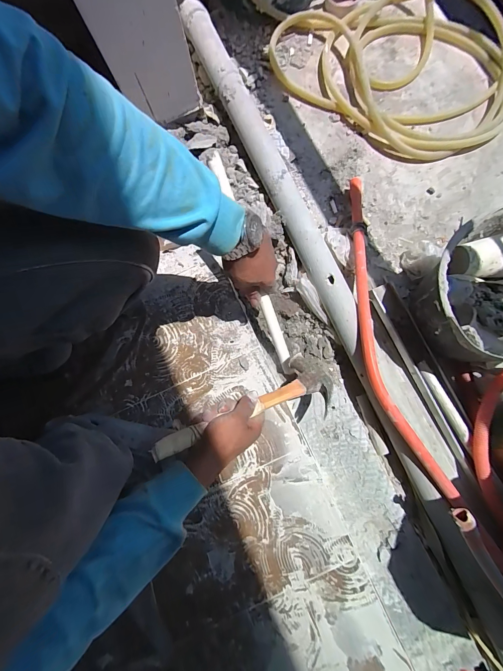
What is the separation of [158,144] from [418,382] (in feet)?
1.804

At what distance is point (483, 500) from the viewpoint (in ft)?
1.730

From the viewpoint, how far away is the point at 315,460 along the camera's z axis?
546 mm

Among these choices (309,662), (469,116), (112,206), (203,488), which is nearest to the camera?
(112,206)

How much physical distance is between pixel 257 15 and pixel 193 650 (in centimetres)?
129.9

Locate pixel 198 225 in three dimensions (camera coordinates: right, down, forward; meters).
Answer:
(-0.060, -0.123, 0.338)

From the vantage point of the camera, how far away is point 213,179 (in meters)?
0.335

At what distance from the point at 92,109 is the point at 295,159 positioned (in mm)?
540

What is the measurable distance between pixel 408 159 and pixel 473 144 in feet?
0.454

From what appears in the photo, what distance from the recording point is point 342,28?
71.0 centimetres

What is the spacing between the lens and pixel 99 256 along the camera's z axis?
347mm

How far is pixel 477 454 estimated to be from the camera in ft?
1.697

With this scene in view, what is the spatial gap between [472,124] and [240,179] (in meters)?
0.536

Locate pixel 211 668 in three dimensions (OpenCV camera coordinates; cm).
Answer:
(-6.8, 55.7, 50.4)

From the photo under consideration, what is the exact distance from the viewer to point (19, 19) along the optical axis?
199 millimetres

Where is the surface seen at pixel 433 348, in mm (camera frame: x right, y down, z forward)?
(332, 23, 548)

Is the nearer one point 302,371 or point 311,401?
point 302,371

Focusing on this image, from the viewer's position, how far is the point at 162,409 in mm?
570

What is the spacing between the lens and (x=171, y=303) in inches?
23.56

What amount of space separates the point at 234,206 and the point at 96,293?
0.197 meters

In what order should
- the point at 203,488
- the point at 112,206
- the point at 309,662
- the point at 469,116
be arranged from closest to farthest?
the point at 112,206 → the point at 203,488 → the point at 309,662 → the point at 469,116

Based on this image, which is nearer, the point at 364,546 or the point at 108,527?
the point at 108,527
